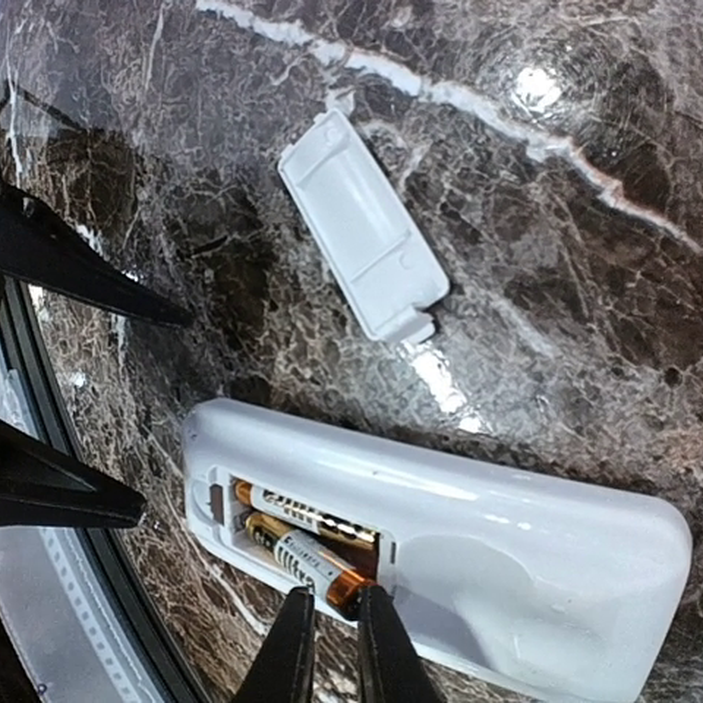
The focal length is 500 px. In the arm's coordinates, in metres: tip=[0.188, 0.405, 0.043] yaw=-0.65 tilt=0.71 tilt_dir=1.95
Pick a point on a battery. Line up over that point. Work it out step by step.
Battery: pixel (318, 570)
Going straight down, the gripper lands at: (340, 604)
Error right in the picture ≈ -0.009 m
Error up in the picture ≈ 0.005 m
Picture right, in the arm's axes = (cos(yaw), sin(yaw)) = (cos(-0.65), sin(-0.65)) = (0.796, -0.605)
Picture up, in the arm's axes = (-sin(yaw), cos(yaw)) = (0.605, 0.796)
Move = error right × picture right + error up × picture up = -0.009 × (0.796, -0.605) + 0.005 × (0.605, 0.796) = (-0.004, 0.009) m
Goal = tip + move = (0.188, 0.405) + (-0.004, 0.009) = (0.184, 0.414) m
Length of the move = √((-0.004)² + 0.009²) = 0.010 m
Lined up before moving (within 0.02 m)? 0.010 < 0.02, so yes
